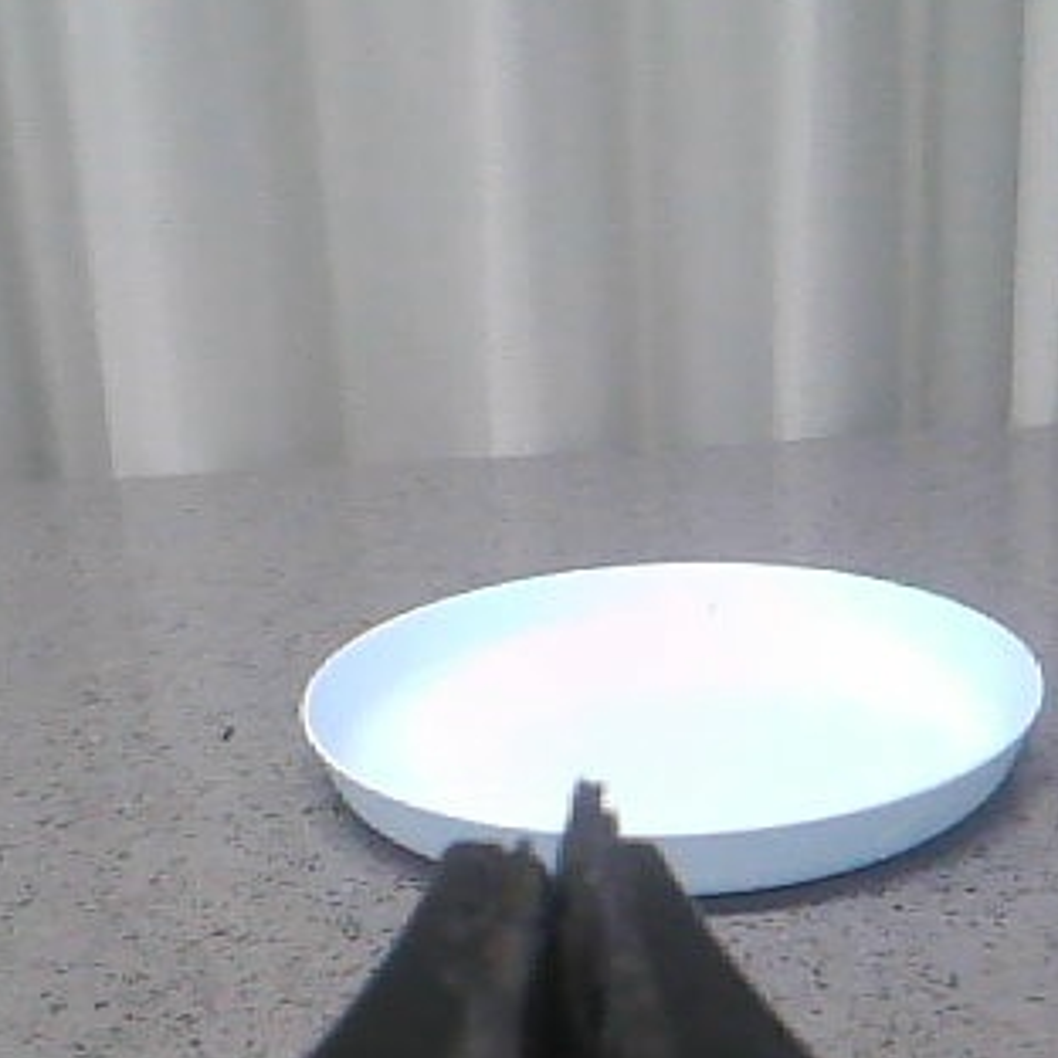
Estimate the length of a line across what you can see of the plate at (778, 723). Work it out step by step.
Real size ≈ 17.5 cm
Edge pixels: (306, 729), (1029, 729)
Size in the image = 1029 − 306 = 723 px
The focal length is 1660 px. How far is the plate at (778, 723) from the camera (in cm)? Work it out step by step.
Distance from the camera = focal length × real size / size in the image = 1660 × 17.5 / 723 = 40.2 cm
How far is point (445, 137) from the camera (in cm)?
72.8
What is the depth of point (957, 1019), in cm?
30.4
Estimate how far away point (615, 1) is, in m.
0.722
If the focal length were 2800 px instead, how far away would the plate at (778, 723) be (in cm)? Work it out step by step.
Distance from the camera = focal length × real size / size in the image = 2800 × 17.5 / 723 = 67.8 cm
